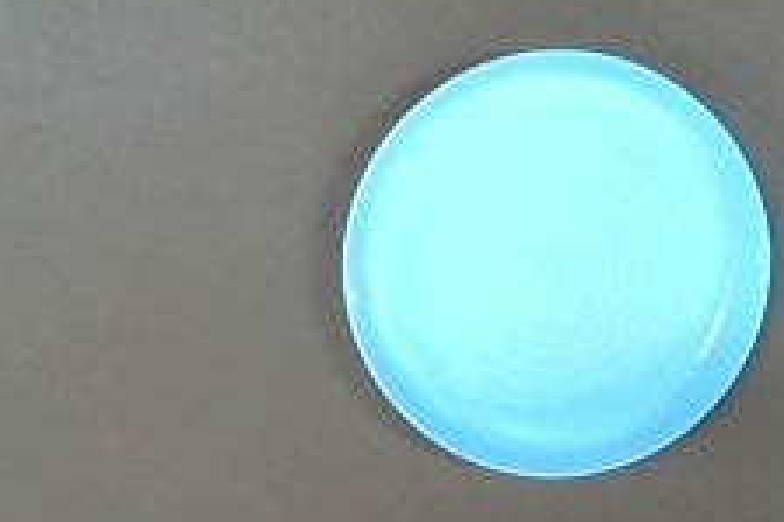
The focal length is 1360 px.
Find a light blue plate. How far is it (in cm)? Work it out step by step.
Position in the image: (561, 246)
Endpoints: (556, 50), (556, 478)
Size in the image = 478 - 50 = 428 px
True size: about 18.6 cm
Distance from the camera = focal length * true size / size in the image = 1360 * 18.6 / 428 = 59.1 cm
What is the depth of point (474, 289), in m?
0.599
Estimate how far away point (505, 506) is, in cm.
62.0
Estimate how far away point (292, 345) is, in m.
0.608
